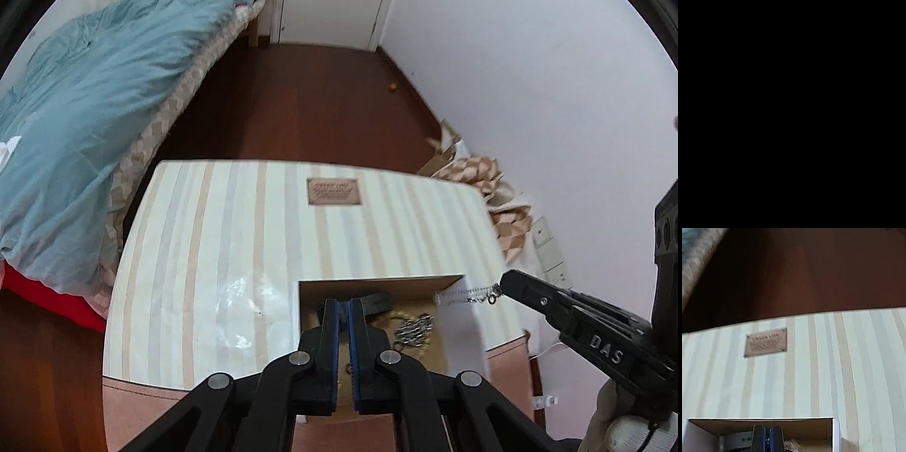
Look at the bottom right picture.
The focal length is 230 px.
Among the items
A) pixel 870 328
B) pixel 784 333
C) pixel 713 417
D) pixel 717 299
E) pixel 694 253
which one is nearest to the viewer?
pixel 713 417

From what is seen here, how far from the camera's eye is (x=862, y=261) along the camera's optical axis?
3.975 ft

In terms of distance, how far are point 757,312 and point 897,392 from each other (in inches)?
37.64

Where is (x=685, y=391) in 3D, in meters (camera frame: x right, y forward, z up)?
(-0.190, 0.365, -0.086)

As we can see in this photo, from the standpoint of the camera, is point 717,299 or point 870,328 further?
point 717,299

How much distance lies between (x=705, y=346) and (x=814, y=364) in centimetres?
21.9

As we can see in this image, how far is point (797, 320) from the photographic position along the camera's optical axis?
39.6 centimetres

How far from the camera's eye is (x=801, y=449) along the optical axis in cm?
25.4

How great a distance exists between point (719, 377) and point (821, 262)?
109.9 centimetres

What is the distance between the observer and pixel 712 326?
1186 millimetres

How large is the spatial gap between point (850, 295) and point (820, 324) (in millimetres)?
749

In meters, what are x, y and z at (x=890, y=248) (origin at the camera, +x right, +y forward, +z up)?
(0.592, 1.236, 0.568)

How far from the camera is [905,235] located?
1299 millimetres

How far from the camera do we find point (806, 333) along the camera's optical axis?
0.373 meters

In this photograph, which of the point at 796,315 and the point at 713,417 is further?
the point at 796,315

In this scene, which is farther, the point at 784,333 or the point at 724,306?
the point at 724,306

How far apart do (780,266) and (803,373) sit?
116.8 centimetres

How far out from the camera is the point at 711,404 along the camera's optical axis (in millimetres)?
333

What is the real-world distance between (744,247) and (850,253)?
33.87 inches

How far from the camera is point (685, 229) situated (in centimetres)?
74.6

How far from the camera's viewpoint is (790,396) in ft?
1.013

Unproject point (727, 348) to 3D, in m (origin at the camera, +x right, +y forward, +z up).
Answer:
(-0.118, 0.399, -0.015)

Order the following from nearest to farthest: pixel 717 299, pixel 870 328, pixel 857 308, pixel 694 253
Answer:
pixel 870 328 < pixel 694 253 < pixel 857 308 < pixel 717 299
